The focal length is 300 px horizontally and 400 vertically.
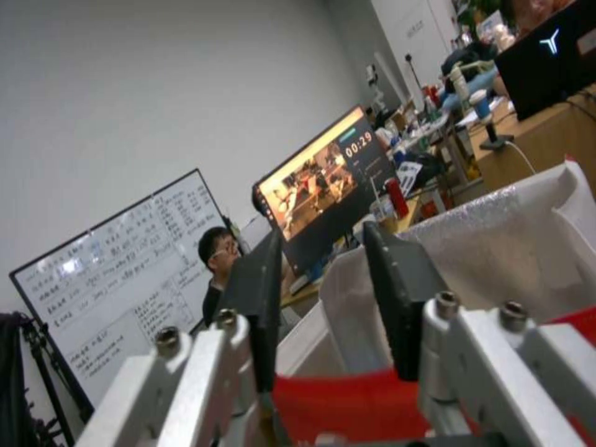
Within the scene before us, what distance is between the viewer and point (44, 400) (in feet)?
5.818

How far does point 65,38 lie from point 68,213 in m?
1.148

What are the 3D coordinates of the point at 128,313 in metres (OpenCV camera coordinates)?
(-1.220, 0.478, 2.159)

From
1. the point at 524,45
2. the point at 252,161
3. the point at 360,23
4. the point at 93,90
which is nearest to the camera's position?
the point at 524,45

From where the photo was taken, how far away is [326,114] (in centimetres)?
462.0

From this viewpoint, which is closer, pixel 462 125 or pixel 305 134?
pixel 462 125

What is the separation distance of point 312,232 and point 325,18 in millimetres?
4961

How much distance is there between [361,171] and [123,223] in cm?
186.9

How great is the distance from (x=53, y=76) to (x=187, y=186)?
3.818ft

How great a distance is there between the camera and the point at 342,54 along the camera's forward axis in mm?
5452

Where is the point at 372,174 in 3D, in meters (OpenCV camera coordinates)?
(0.354, -0.183, 1.431)

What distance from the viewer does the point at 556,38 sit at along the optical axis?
3.734 ft

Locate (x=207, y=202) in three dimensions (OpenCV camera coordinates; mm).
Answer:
(-857, -167, 2860)

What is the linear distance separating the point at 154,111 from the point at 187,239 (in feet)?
3.224

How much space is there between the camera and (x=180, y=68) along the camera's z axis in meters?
3.110

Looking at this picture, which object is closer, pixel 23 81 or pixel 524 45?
pixel 524 45

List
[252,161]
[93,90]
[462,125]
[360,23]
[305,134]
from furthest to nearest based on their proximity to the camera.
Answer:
[360,23]
[305,134]
[252,161]
[93,90]
[462,125]

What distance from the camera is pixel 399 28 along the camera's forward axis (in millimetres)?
4703

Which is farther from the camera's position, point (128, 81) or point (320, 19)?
point (320, 19)

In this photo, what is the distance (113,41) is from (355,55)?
12.723 feet

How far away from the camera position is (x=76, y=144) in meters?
2.290

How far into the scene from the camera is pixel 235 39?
376.8 cm

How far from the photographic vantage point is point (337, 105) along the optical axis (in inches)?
192.91
